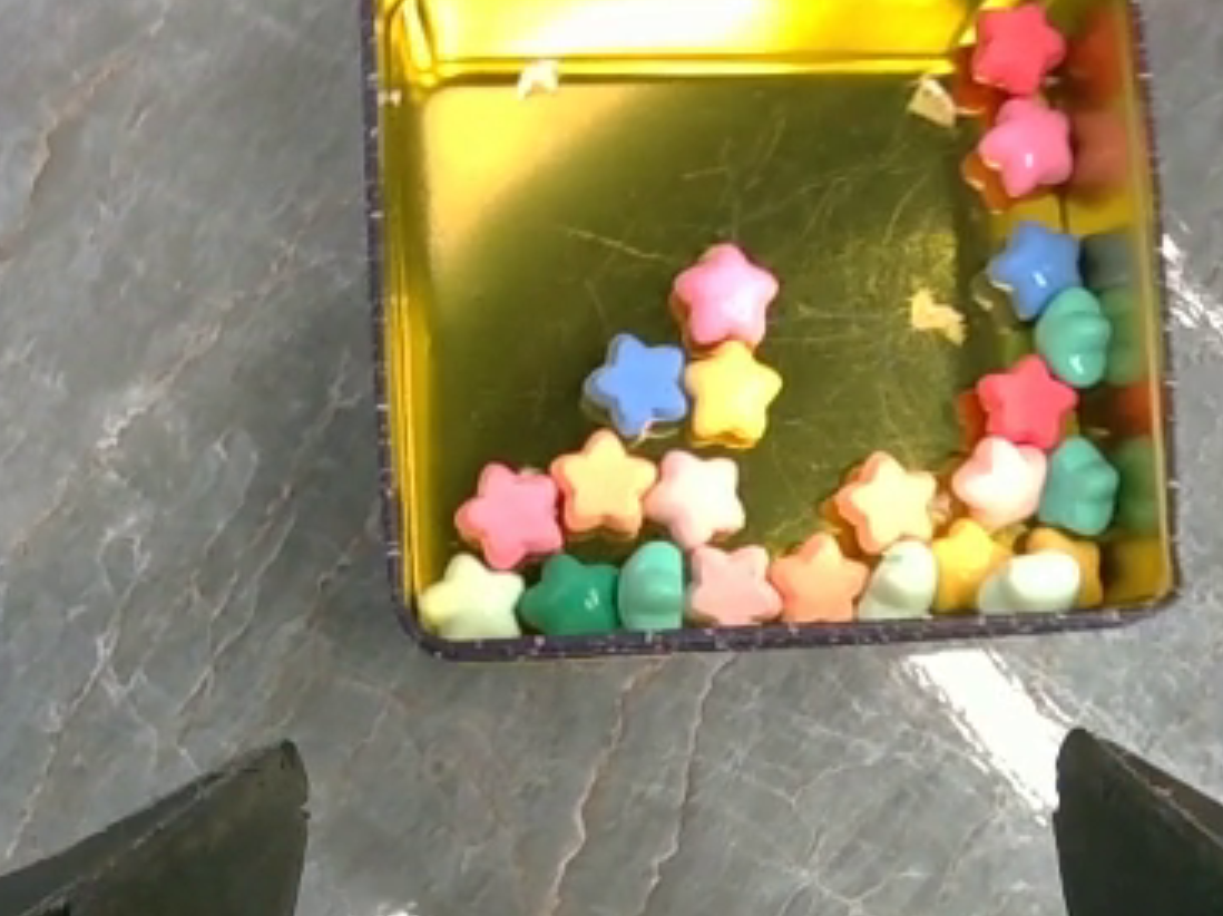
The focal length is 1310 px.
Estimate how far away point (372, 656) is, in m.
0.31
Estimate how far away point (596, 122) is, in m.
0.33
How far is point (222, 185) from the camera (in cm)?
31.6
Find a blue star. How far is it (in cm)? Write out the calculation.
Position in the image: (629, 389)
Edge pixels: (586, 387), (683, 387)
Apparent size = 683 - 586 = 97 px
True size ≈ 2.3 cm
Distance = focal length * true size / apparent size = 1310 * 2.3 / 97 = 31.1 cm
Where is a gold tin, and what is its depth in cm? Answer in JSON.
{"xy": [733, 21], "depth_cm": 32.3}
